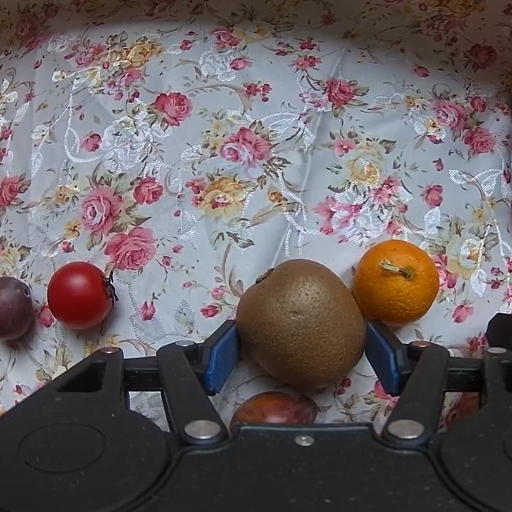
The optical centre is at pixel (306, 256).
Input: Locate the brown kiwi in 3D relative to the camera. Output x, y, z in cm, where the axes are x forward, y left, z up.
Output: (12.3, 0.2, -2.8)
